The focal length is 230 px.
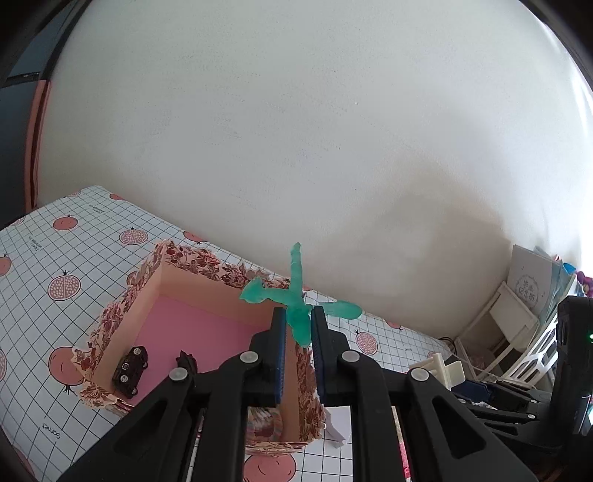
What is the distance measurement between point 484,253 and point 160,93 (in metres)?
1.07

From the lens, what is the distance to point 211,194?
55.0cm

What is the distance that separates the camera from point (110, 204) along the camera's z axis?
45.8cm

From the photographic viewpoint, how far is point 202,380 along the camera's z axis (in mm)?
66

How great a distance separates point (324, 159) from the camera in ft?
1.61

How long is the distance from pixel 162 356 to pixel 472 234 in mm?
773

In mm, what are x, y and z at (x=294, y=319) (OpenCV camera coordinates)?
(0, 35, 122)

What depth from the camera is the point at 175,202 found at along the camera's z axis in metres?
0.57

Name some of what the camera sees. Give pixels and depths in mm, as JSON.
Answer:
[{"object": "floral box", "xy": [122, 296], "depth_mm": 189}]

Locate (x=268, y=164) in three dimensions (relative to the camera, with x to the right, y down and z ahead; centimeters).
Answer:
(-6.4, -21.3, 50.8)

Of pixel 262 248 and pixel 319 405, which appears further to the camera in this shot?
pixel 262 248

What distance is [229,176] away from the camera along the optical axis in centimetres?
52.7

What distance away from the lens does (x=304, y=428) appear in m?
0.18

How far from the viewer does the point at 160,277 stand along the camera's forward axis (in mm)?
322

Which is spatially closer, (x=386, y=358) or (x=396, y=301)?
(x=386, y=358)

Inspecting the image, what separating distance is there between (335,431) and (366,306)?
0.44 metres

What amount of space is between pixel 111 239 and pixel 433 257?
0.81 meters

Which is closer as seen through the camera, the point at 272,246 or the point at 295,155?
the point at 295,155
